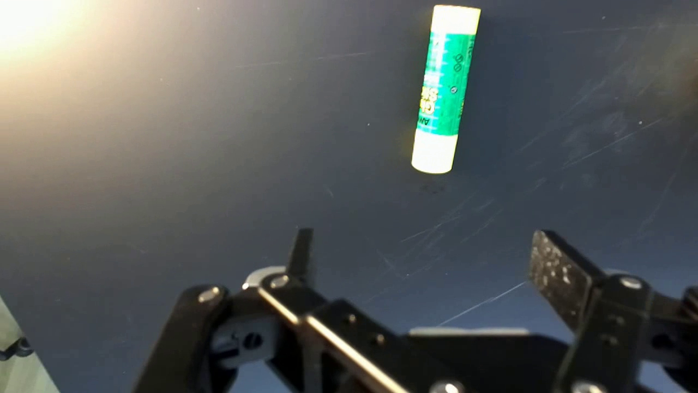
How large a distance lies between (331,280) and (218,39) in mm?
227

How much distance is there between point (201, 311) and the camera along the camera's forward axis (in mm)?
100

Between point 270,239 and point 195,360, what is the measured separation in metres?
0.280

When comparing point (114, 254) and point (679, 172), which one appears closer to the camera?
point (679, 172)

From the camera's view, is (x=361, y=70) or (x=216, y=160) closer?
(x=361, y=70)

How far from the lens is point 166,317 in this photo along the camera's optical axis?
0.400 meters

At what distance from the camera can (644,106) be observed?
0.309 meters

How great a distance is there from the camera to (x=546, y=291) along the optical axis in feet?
0.489

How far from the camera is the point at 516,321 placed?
39.4 cm

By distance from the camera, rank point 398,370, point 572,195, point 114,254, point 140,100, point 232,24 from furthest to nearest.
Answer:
1. point 114,254
2. point 572,195
3. point 140,100
4. point 232,24
5. point 398,370

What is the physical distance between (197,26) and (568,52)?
0.895 feet

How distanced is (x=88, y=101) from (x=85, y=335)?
0.246 metres

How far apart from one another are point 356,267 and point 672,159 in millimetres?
276

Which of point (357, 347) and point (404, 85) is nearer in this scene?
point (357, 347)

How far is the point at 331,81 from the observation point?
30.6 cm

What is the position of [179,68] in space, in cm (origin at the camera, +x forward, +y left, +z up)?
(30.5, 13.1, 9.9)

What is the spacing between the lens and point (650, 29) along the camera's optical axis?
28.7 centimetres

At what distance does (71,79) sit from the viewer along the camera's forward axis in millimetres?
312

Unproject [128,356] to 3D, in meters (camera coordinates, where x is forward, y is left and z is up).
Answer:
(0.422, 0.234, -0.167)

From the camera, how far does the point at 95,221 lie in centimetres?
36.1

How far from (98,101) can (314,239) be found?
20.7 cm

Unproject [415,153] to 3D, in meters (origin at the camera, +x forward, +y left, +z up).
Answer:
(0.313, -0.050, 0.035)

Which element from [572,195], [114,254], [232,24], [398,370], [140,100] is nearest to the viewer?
[398,370]
